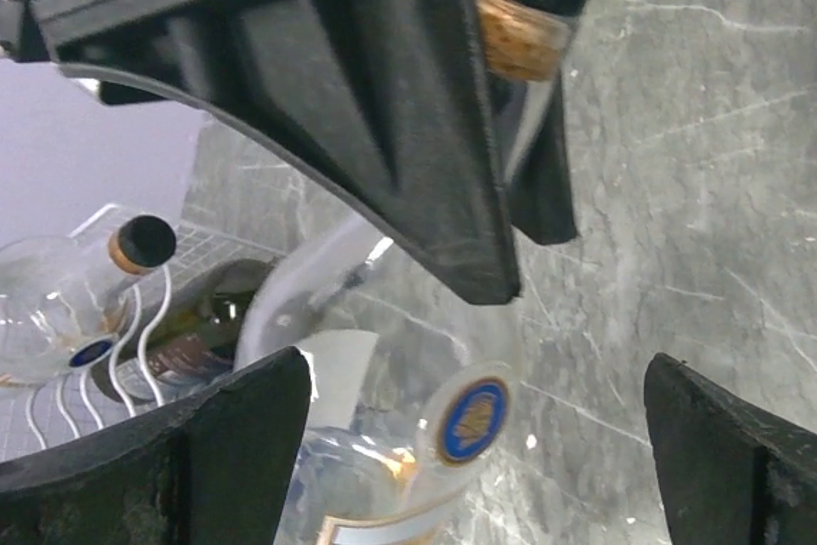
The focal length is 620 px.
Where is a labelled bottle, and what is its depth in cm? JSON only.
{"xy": [23, 323], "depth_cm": 41.4}
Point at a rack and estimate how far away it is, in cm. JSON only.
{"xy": [23, 424], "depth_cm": 46.0}
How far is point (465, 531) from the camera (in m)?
0.348
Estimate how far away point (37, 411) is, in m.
0.469
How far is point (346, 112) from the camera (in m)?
0.133
